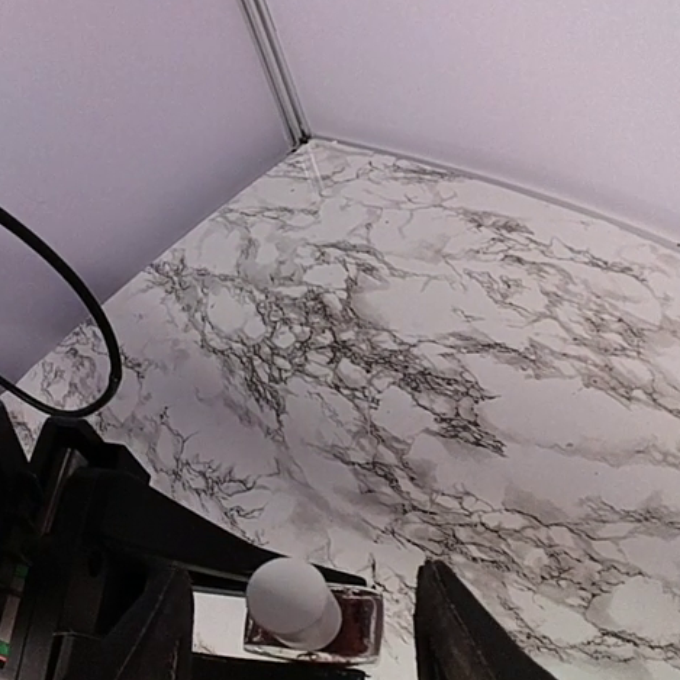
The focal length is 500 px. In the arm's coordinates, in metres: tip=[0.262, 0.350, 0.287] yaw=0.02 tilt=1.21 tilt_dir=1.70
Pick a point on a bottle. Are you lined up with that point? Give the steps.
Bottle: pixel (305, 619)
Going straight down, the gripper lands at: (303, 589)
Gap right in the picture ≈ 0.001 m
Gap up in the picture ≈ -0.007 m
Picture right, in the arm's axes = (cos(yaw), sin(yaw)) = (cos(0.02), sin(0.02)) = (1.000, 0.020)
Picture up, in the arm's axes = (-sin(yaw), cos(yaw)) = (-0.020, 1.000)
Move = gap right · picture right + gap up · picture up = 0.001 · (1.000, 0.020) + (-0.007) · (-0.020, 1.000) = (0.001, -0.007) m
Target = tip + move = (0.262, 0.350) + (0.001, -0.007) = (0.263, 0.343) m
Length of the move = √(0.001² + (-0.007)²) = 0.007 m
Lined up (within 0.02 m)? 0.007 < 0.02, so yes
